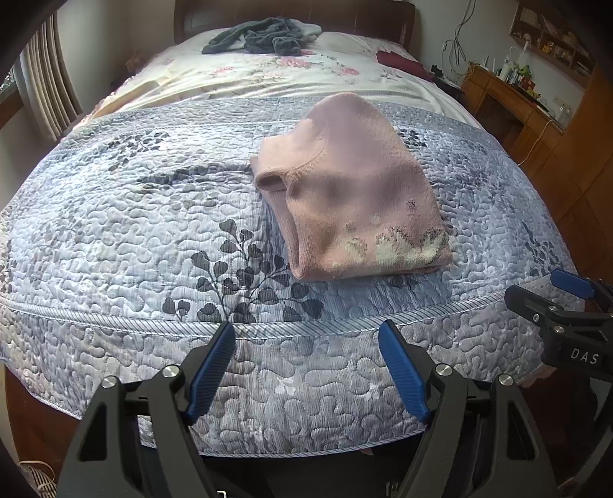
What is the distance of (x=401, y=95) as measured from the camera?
0.656 metres

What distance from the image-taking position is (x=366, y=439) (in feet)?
0.640

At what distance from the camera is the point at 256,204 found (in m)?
0.322

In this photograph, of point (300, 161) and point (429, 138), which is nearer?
point (300, 161)

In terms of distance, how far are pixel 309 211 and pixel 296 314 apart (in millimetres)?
115

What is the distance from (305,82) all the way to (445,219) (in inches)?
25.86

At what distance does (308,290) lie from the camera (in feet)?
0.875

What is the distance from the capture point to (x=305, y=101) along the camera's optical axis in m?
0.563

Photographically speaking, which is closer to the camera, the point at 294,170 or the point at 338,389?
the point at 338,389

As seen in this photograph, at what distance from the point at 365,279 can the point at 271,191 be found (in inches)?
6.28

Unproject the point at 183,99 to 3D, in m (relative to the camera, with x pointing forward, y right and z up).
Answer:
(0.542, -0.391, 0.513)

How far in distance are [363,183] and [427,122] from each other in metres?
0.503

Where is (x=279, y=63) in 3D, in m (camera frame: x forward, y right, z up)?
(0.734, -0.114, 0.834)

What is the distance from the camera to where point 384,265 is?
0.252m

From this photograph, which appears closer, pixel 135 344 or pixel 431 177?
pixel 135 344

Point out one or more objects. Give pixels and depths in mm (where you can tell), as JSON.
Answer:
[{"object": "wooden desk", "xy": [510, 95]}, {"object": "floral sheet", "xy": [267, 72], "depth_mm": 682}, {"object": "grey-blue quilt", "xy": [134, 238], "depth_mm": 275}, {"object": "small pink knitted garment", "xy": [356, 191], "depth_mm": 284}]

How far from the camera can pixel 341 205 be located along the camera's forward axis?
11.10 inches

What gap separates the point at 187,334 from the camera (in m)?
0.224
